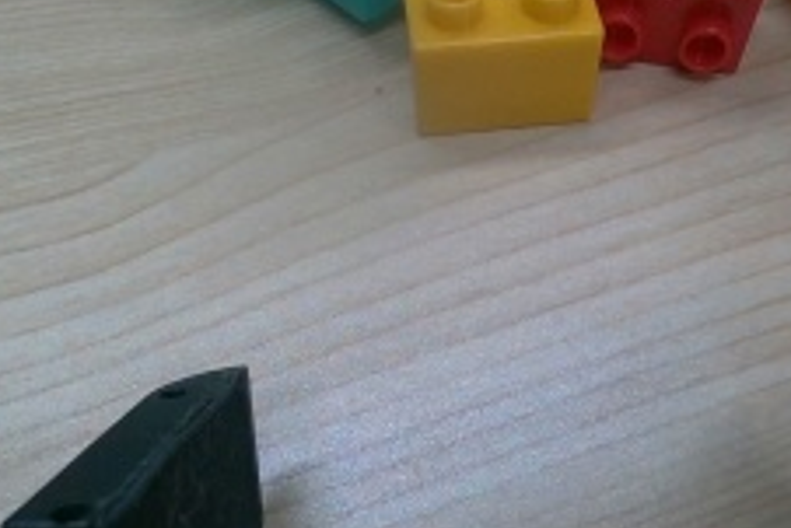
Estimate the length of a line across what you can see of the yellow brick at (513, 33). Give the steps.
Real span ≈ 3.1 cm
Endpoints: (410, 43), (599, 26)
Apparent span = √((599 - 410)² + (43 - 26)²) = 190 px
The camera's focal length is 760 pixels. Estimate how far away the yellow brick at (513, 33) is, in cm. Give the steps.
Depth = focal length · real span / apparent span = 760 · 3.1 / 190 = 12.4 cm
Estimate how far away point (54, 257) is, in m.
0.124
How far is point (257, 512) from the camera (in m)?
0.098
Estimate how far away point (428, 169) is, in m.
0.133
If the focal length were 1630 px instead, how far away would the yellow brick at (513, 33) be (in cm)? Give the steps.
Depth = focal length · real span / apparent span = 1630 · 3.1 / 190 = 26.6 cm
